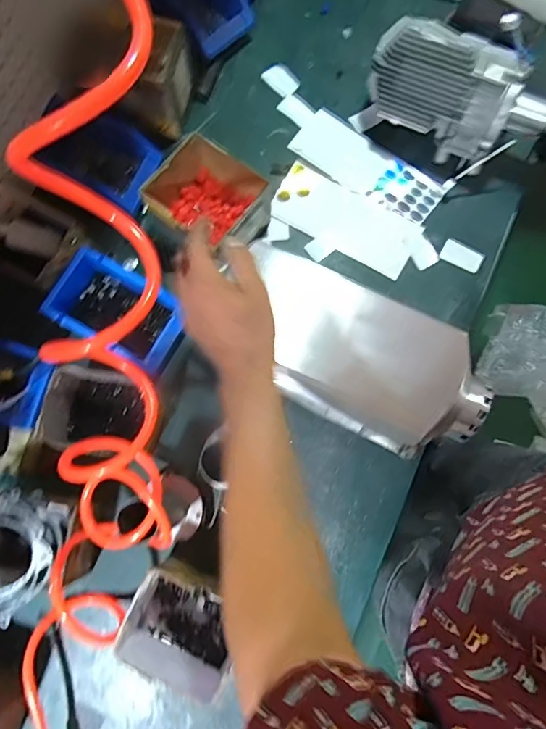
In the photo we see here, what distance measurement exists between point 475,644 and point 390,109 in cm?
72.2

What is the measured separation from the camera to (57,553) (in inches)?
21.86

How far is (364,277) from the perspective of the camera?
0.745 meters

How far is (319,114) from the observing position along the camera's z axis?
2.594 ft

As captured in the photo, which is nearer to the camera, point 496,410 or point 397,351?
point 397,351

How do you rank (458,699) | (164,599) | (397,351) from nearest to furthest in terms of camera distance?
(458,699), (397,351), (164,599)

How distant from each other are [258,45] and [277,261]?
527 millimetres

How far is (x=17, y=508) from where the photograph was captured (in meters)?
0.565

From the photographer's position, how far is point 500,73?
63.5 cm

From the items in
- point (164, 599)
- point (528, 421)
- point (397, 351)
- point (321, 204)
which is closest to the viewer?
point (397, 351)

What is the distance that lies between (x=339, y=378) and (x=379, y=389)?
4.6cm

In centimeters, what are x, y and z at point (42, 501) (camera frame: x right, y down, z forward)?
(-29.1, 17.2, 57.4)

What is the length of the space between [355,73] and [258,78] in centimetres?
17.0

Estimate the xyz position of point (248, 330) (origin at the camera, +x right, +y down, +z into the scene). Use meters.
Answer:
(-0.022, -0.029, 0.397)

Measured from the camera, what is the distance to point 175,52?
0.679 metres

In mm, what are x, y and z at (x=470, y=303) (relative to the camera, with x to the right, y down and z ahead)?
(319, -98, 734)

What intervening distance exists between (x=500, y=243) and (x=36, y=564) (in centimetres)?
82.4

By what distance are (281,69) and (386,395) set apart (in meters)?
0.636

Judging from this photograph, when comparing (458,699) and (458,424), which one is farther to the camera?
(458,424)

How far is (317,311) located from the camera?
20.19 inches

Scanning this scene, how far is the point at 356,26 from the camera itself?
0.808 metres

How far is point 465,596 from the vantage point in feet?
0.856

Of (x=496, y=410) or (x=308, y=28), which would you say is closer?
(x=308, y=28)
